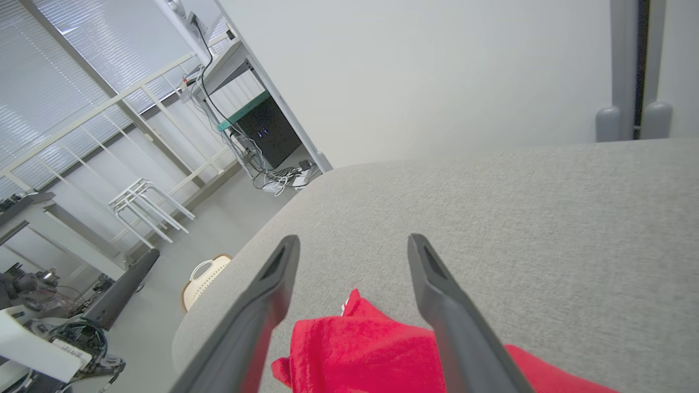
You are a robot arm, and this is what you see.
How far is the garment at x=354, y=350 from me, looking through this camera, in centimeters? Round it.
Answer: 20 centimeters
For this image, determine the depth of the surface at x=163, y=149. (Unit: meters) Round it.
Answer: 2.45 meters
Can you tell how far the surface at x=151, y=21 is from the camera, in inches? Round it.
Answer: 88 inches
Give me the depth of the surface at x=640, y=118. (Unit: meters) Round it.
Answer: 0.48 meters
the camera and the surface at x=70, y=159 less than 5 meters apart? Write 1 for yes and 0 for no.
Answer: 1
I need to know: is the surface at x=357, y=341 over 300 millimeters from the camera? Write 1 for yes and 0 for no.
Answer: 0
